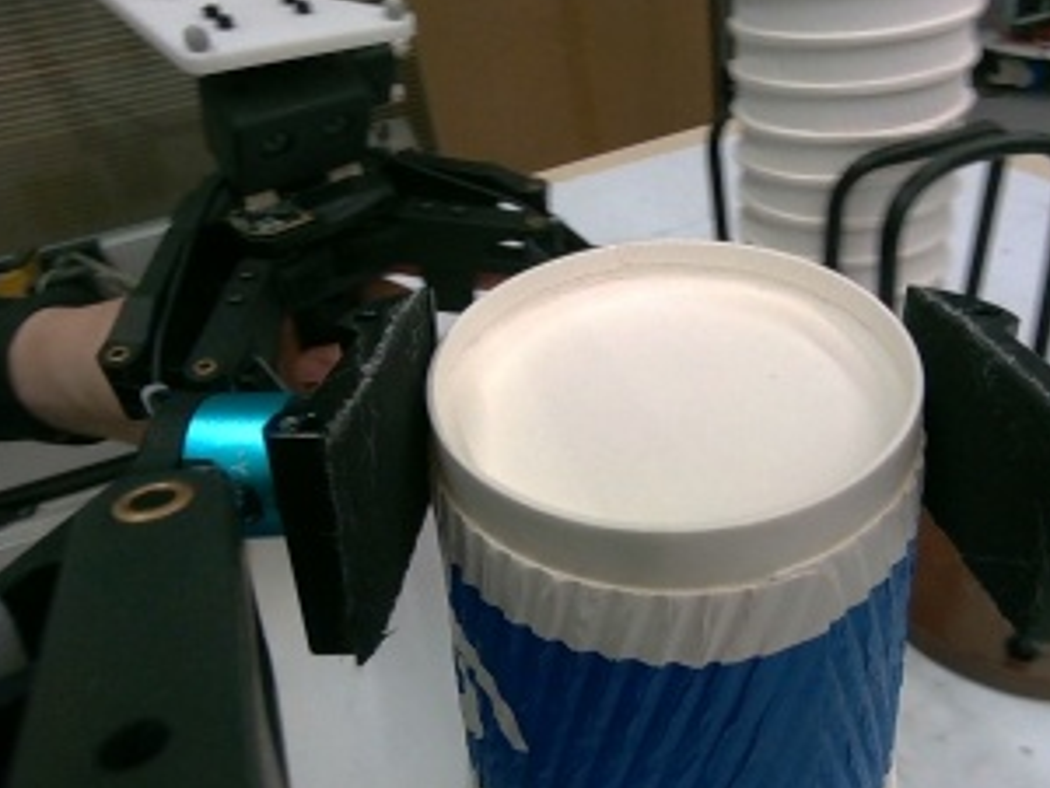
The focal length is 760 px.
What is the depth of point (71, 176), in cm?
217.2
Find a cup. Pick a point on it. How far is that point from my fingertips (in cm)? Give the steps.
Where the fingertips would meet: at (669, 428), depth: about 11.2 cm
Cup: at (680, 492), depth: about 7.8 cm
Ahead = object depth - fingertip depth = 7.8 - 11.2 = -3.4 cm
Right of the fingertips: about -0.1 cm
Down from the fingertips: about 0.5 cm
Straight-line distance = sqrt(ahead^2 + right^2 + down^2) = sqrt((-3.4)^2 + (-0.1)^2 + 0.5^2) = 3.4 cm
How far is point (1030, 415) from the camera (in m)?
0.077
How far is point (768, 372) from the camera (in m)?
0.093
